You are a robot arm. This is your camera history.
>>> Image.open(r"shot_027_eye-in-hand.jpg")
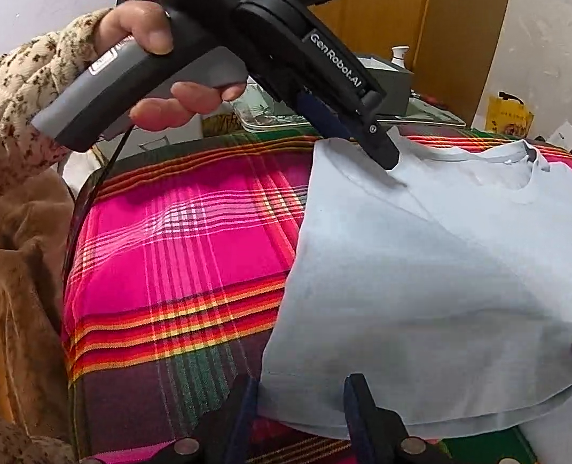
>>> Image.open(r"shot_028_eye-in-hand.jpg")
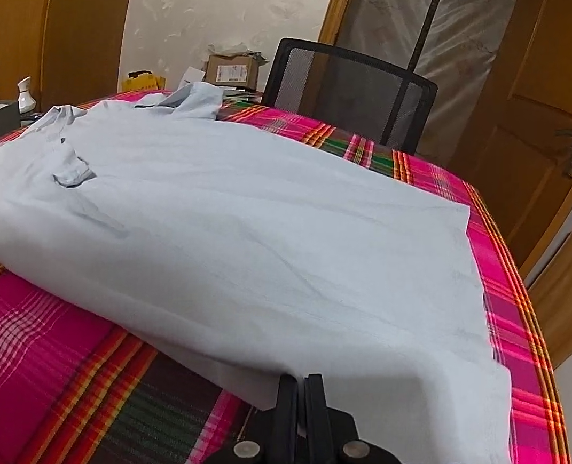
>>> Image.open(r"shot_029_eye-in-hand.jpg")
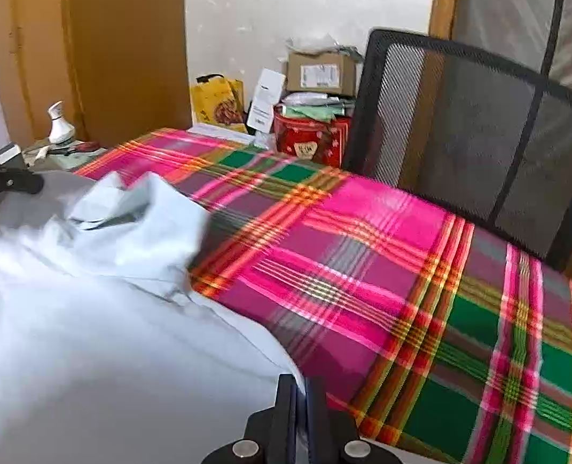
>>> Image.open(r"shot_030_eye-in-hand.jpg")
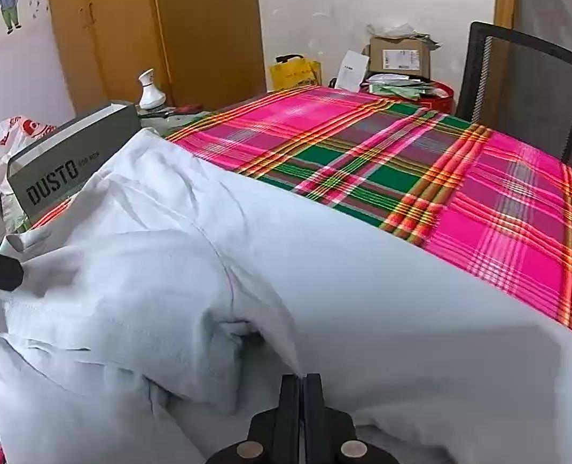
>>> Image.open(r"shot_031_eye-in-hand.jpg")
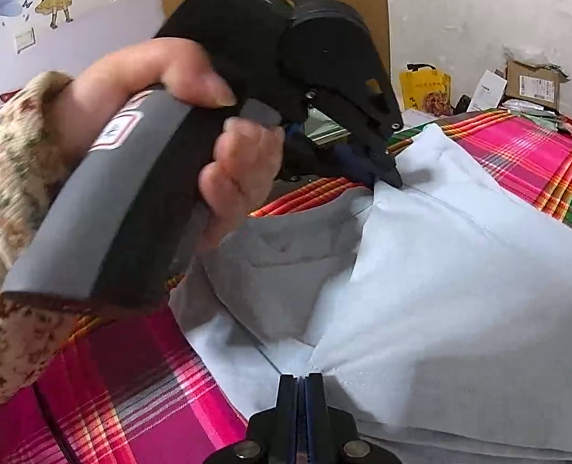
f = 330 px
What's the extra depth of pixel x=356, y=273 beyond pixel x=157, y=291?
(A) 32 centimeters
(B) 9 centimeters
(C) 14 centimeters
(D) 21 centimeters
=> (B) 9 centimeters
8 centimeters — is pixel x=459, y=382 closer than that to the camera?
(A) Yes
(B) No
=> (B) No
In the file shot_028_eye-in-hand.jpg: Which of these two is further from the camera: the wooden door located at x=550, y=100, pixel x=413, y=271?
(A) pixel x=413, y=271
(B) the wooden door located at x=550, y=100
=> (B) the wooden door located at x=550, y=100
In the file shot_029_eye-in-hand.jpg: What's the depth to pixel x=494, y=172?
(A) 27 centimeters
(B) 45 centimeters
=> (B) 45 centimeters
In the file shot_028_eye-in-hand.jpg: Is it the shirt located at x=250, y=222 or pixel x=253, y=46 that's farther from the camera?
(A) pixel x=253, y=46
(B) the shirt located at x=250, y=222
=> (A) pixel x=253, y=46
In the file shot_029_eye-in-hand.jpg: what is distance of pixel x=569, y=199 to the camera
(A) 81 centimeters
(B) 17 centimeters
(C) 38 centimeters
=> (C) 38 centimeters
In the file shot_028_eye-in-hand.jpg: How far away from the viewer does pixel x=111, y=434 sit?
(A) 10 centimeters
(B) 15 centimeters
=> (A) 10 centimeters
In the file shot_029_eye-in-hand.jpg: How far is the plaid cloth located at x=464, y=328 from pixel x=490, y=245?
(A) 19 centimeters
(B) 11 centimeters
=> (B) 11 centimeters
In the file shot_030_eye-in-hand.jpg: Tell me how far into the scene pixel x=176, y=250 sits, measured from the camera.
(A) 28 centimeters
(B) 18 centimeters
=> (B) 18 centimeters
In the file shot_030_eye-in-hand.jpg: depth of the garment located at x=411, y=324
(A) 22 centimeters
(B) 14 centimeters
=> (B) 14 centimeters
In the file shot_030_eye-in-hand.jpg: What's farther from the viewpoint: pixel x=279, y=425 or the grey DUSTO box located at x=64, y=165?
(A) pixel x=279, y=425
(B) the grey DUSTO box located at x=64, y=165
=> (B) the grey DUSTO box located at x=64, y=165
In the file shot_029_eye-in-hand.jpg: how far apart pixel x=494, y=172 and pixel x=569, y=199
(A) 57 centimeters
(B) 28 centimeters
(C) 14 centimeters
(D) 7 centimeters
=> (C) 14 centimeters
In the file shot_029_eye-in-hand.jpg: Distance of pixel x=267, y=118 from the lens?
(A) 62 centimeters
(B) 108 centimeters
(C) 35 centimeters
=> (B) 108 centimeters
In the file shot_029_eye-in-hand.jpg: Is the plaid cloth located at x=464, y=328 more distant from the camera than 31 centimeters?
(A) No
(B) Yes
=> (A) No
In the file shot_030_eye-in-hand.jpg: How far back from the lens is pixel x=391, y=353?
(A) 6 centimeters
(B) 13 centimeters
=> (B) 13 centimeters
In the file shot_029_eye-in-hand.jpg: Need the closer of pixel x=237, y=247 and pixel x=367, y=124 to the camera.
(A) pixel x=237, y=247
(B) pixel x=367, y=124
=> (A) pixel x=237, y=247
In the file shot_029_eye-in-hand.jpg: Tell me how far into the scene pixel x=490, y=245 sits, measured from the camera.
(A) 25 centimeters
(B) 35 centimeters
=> (A) 25 centimeters
